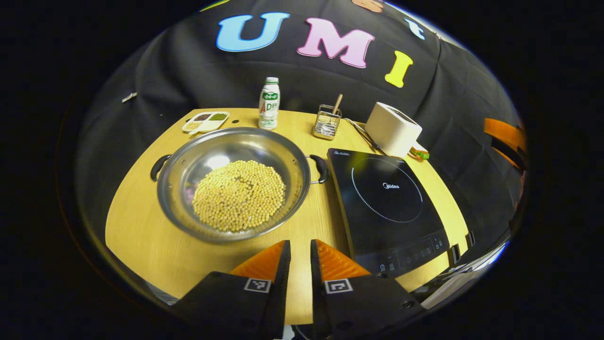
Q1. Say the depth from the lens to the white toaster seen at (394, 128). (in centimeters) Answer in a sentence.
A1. It's about 41.9 centimetres away.

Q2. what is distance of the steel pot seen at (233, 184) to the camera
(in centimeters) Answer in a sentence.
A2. I'd say 28.2 centimetres.

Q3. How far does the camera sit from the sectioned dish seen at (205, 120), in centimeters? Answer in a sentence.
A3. It's roughly 44.1 centimetres from the lens.

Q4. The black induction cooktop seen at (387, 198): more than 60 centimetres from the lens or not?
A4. No

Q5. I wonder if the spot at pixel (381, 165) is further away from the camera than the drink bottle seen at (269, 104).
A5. No

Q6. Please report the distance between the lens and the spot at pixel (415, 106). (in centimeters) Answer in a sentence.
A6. The camera is 72.3 centimetres from the spot at pixel (415, 106).

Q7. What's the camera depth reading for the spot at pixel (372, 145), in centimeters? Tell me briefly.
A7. Close to 49.3 centimetres.

